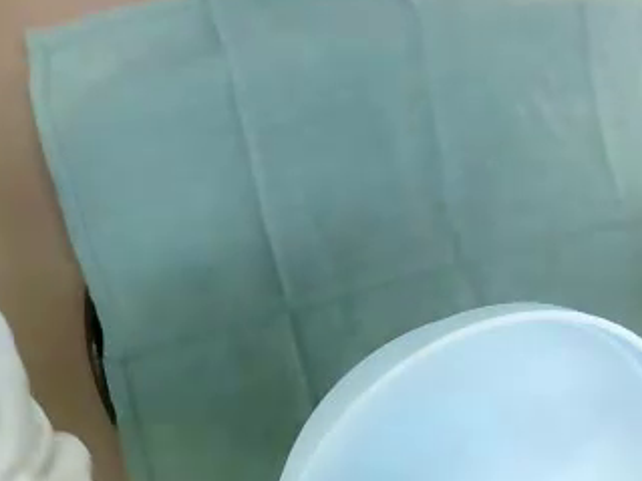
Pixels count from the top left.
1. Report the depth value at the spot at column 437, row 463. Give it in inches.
6.2 inches.
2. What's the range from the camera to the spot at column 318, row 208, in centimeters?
Close to 41.0 centimeters.
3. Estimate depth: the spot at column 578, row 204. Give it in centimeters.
46.5 centimeters.
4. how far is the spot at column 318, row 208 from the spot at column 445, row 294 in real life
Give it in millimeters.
Estimated: 94 millimeters.
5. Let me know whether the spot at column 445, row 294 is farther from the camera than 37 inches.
no
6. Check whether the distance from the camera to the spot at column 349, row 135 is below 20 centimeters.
no
